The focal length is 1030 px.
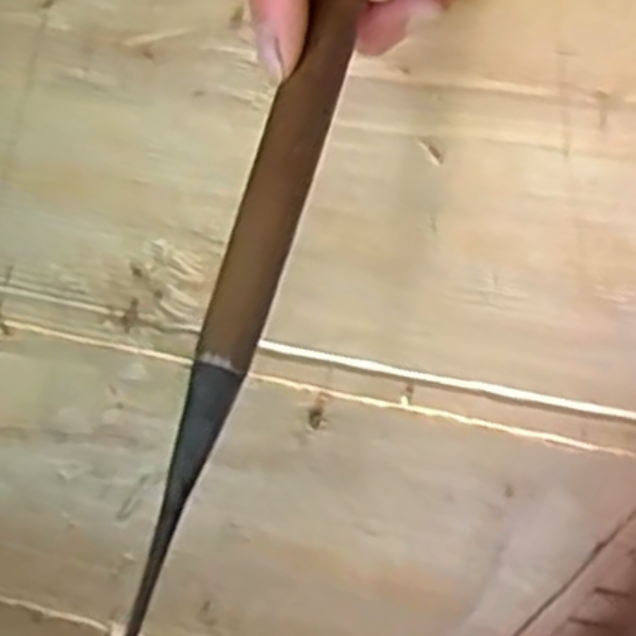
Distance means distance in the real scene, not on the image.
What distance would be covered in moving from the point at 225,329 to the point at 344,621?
0.288 ft

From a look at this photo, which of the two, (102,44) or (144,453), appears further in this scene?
(102,44)

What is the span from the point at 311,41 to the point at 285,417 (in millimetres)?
109

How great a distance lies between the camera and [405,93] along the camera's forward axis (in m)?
0.325

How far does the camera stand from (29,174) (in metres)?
0.342

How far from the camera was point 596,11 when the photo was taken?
0.319 metres

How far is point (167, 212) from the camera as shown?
0.333 meters

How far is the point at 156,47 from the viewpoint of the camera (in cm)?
34.6

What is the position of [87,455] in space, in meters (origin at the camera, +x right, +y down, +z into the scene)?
(-0.066, 0.039, 0.308)

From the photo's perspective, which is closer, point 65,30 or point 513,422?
point 513,422

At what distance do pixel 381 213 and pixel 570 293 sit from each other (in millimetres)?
63

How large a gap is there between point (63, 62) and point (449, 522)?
7.83 inches

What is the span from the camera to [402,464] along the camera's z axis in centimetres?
29.8

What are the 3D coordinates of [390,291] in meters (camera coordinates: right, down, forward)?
(0.022, -0.008, 0.313)

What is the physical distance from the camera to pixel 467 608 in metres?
0.276

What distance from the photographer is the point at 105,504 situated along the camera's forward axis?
0.982ft

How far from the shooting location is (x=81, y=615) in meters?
0.284

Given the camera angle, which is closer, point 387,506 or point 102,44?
point 387,506

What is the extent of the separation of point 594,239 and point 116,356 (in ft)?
0.491

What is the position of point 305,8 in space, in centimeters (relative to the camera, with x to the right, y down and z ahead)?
(-0.3, -8.0, 25.9)

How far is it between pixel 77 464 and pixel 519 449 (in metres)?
0.127
